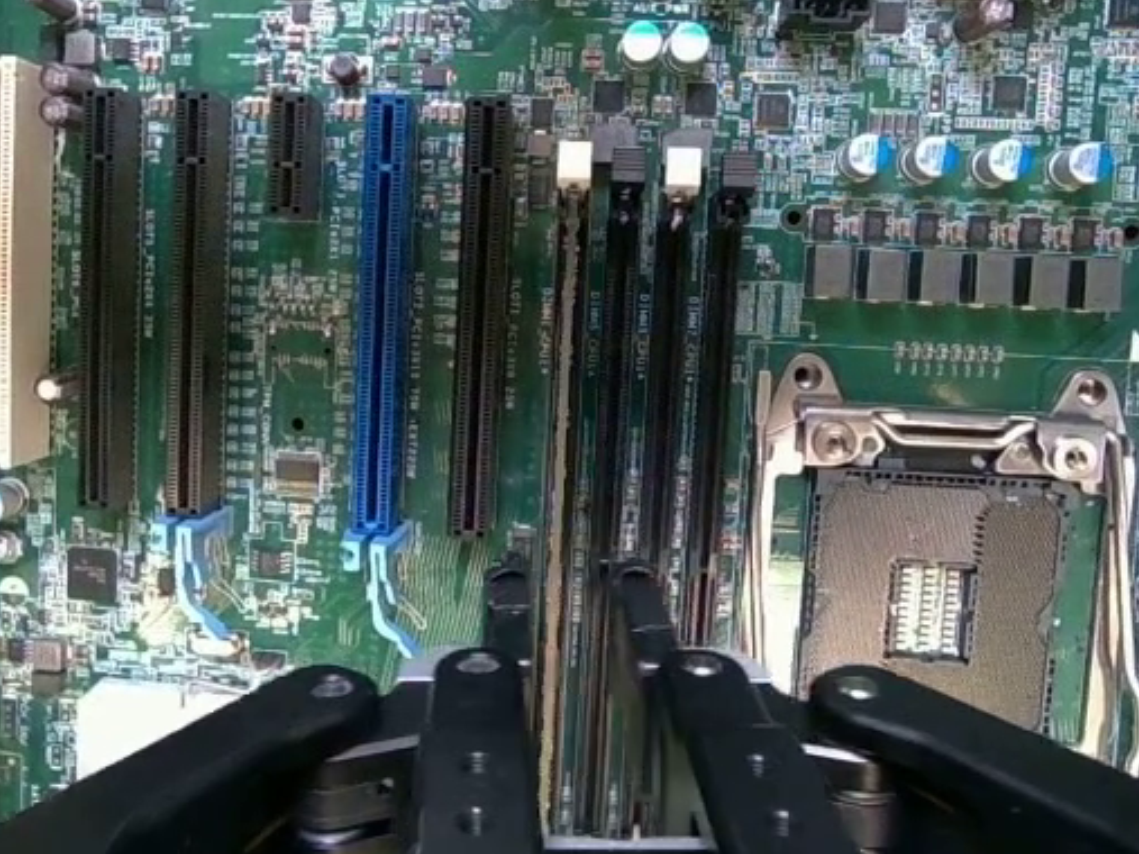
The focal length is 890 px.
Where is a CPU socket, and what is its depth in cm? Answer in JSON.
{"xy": [940, 583], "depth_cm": 18.1}
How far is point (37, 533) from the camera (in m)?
0.201
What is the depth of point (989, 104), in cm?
17.6
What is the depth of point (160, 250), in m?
0.194
